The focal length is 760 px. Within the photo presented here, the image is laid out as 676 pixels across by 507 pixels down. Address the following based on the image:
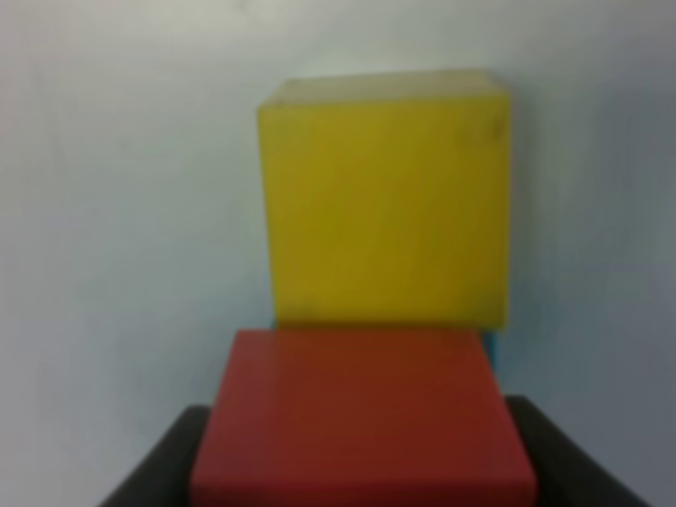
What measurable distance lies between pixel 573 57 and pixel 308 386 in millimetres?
89

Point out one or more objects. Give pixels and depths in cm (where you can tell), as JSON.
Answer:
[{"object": "yellow block", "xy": [382, 203], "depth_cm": 13.0}, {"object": "red block", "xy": [363, 442]}]

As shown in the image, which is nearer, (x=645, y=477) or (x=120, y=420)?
(x=645, y=477)

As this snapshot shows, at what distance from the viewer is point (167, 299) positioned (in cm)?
17.7

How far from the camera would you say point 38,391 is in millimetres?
184

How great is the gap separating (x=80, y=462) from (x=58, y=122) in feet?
0.278

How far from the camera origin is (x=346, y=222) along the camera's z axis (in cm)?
13.1

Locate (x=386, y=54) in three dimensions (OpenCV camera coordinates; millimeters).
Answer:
(10, -42, 160)

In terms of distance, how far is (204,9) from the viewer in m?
0.158

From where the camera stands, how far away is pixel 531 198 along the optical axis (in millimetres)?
168

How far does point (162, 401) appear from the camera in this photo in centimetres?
18.4

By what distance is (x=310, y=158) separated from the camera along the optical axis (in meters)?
0.128

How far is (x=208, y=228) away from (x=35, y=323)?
4.8 centimetres

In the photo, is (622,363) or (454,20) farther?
(622,363)

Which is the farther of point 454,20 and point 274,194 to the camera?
point 454,20

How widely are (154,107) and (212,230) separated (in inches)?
1.16

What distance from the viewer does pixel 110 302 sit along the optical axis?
0.177 metres

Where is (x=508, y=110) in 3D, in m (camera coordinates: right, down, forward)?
(0.028, -0.023, 0.125)
